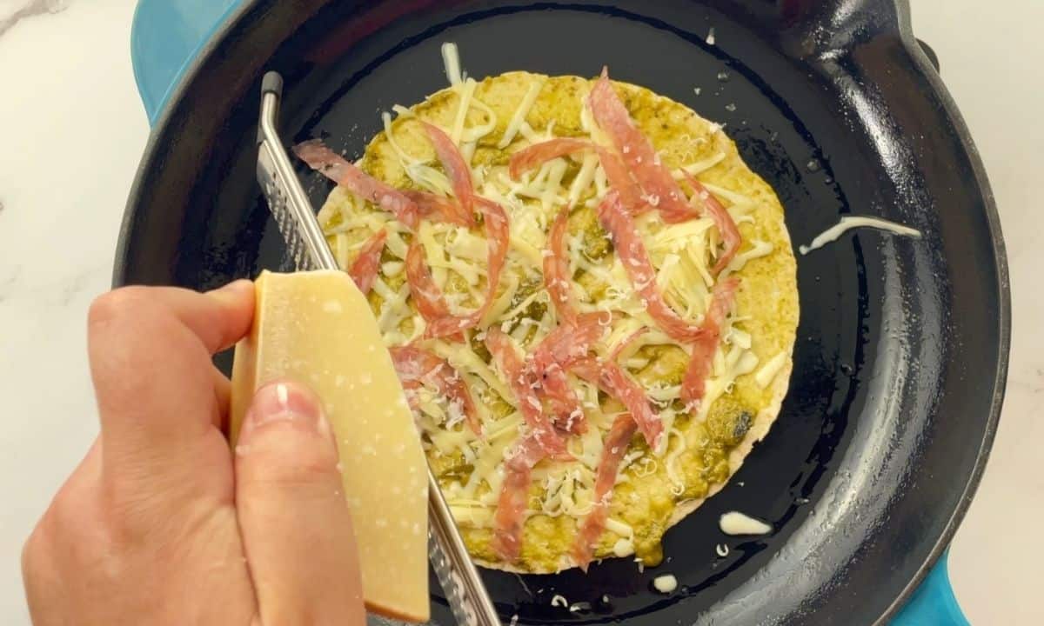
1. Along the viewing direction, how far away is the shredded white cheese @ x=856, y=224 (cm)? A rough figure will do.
roughly 42 centimetres
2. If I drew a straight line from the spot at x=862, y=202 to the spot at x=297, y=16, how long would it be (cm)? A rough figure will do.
roughly 21 centimetres
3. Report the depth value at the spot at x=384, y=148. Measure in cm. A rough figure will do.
roughly 44 centimetres
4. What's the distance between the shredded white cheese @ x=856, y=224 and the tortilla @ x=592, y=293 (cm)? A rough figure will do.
roughly 10 centimetres
